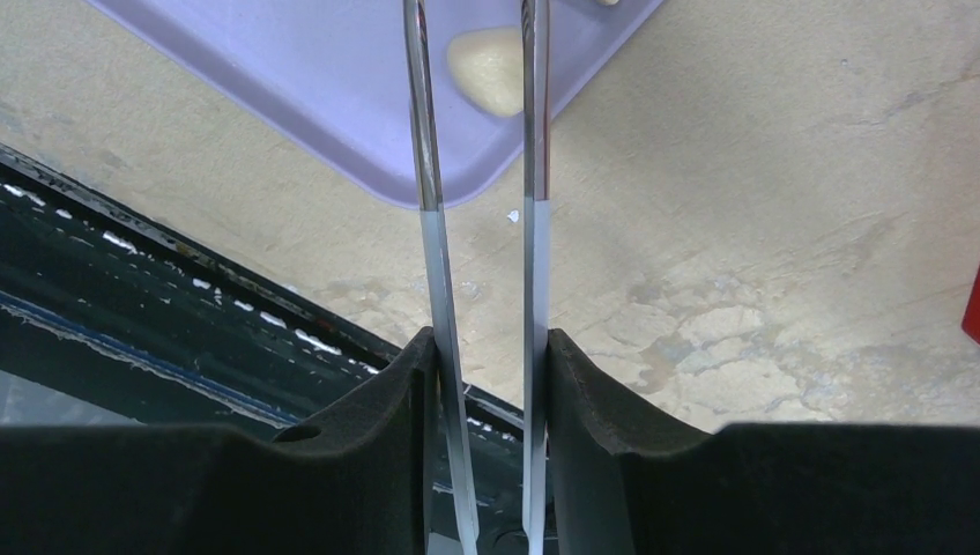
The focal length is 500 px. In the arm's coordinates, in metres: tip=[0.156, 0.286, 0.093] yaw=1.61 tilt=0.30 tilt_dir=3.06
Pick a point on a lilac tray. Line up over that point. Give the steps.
Lilac tray: pixel (301, 57)
Going straight down, the gripper lands at: (488, 212)
Gap right in the image ≈ -0.066 m
Gap up in the image ≈ 0.065 m
Image right, in the arm's axes = (cos(yaw), sin(yaw)) = (cos(1.61), sin(1.61)) = (-0.039, 0.999)
Image up, in the arm's axes = (-sin(yaw), cos(yaw)) = (-0.999, -0.039)
Move = gap right × image right + gap up × image up = -0.066 × (-0.039, 0.999) + 0.065 × (-0.999, -0.039) = (-0.062, -0.068) m
Goal = tip + move = (0.156, 0.286) + (-0.062, -0.068) = (0.094, 0.218) m
Length of the move = √((-0.062)² + (-0.068)²) = 0.092 m
Lined up before moving (within 0.02 m)? 0.092 ≥ 0.02, so no
